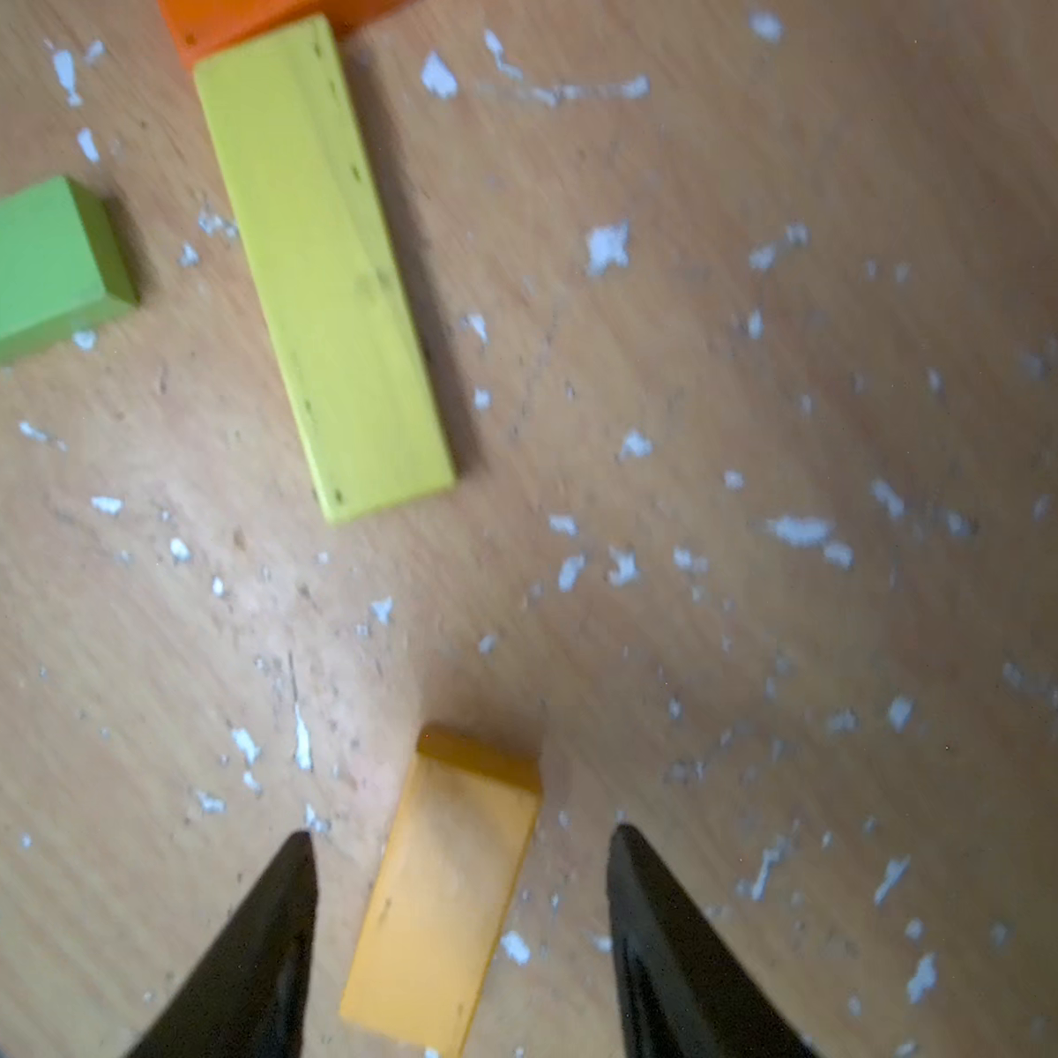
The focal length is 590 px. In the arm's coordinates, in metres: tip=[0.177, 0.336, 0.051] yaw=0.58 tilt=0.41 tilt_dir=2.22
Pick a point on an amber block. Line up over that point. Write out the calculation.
Amber block: at (443, 890)
Going straight down, the gripper lands at: (451, 776)
Offset right in the picture ~ -0.002 m
Offset up in the picture ~ -0.023 m
Picture right, in the arm's axes = (cos(yaw), sin(yaw)) = (cos(0.58), sin(0.58)) = (0.836, 0.548)
Picture up, in the arm's axes = (-sin(yaw), cos(yaw)) = (-0.548, 0.836)
Move = offset right * picture right + offset up * picture up = -0.002 * (0.836, 0.548) + (-0.023) * (-0.548, 0.836) = (0.011, -0.020) m
New position = tip + move = (0.177, 0.336) + (0.011, -0.020) = (0.188, 0.316) m
Distance to move = sqrt(0.011**2 + (-0.020)**2) = 0.023 m
Lined up already (within 0.02 m)? 0.023 >= 0.02, so no
